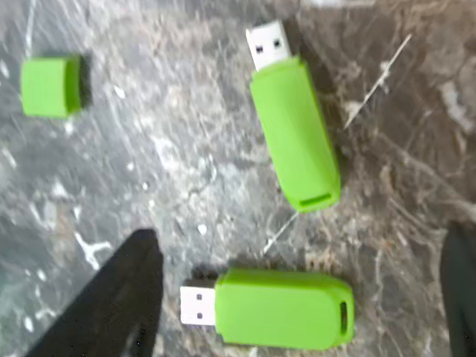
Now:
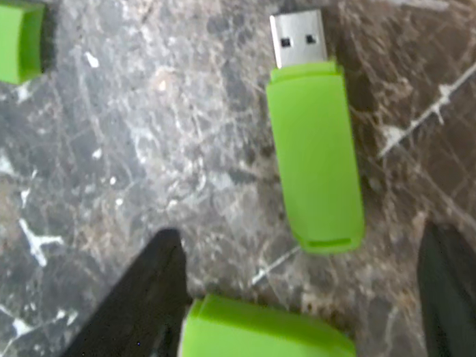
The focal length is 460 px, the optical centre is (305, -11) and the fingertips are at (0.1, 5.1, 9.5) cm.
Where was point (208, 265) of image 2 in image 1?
[228, 243]
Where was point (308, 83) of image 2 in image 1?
[279, 77]
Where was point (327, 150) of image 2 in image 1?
[300, 126]
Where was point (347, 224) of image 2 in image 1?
[326, 182]
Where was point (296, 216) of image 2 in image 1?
[287, 185]
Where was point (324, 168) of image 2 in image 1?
[300, 140]
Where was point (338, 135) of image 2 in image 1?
[308, 114]
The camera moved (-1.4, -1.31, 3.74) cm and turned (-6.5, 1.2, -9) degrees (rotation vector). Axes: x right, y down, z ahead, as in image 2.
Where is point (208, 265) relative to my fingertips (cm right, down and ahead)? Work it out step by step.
Same point in image 1: (228, 243)
Lens distortion: small
With the camera's turn undone = (228, 243) rotated by (6.5, -1.2, 9) degrees = (189, 165)
Parallax in y = 165 − 265 = -100 px
Pixels from centre = 165 − (-11) = 176 px
Depth = (focal length × move down − pixels from centre × move ahead) / parallax = (460 × (-1.31) − 176 × 3.74) / (-100) = (-602.6 − 658.24) / (-100) = -1260.84 / (-100) = 12.6 cm
Right of the camera ≈ -2.7 cm
Down from the camera ≈ 7.1 cm
From the fingertips = (right, down, depth) − fingertips = (-2.7, 7.1, 12.6) − (0.1, 5.1, 9.5) = (-2.8, 2.0, 3.1) cm
Would closing now pinch that exact spot? no
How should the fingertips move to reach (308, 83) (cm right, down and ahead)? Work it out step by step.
Same point in image 1: (279, 77)
Lens distortion: small
With the camera's turn undone = (279, 77) rotated by (6.5, -1.2, 9) degrees = (261, 18)
Parallax in y = 18 − 83 = -65 px
Pixels from centre = 18 − (-11) = 29 px
Depth = (focal length × move down − pixels from centre × move ahead) / parallax = (460 × (-1.31) − 29 × 3.74) / (-65) = (-602.6 − 108.46) / (-65) = -711.06 / (-65) = 10.9 cm
Right of the camera = (x − centre x) × depth / focal length = (308 − 305) × 10.9 / 460 = 0.1 cm
Down from the camera = (y − centre y) × depth / focal length = (83 − (-11)) × 10.9 / 460 = 2.2 cm
From the fingertips = (right, down, depth) − fingertips = (0.1, 2.2, 10.9) − (0.1, 5.1, 9.5) = (0.0, -2.9, 1.4) cm
Would closing now pinch that exact spot? no
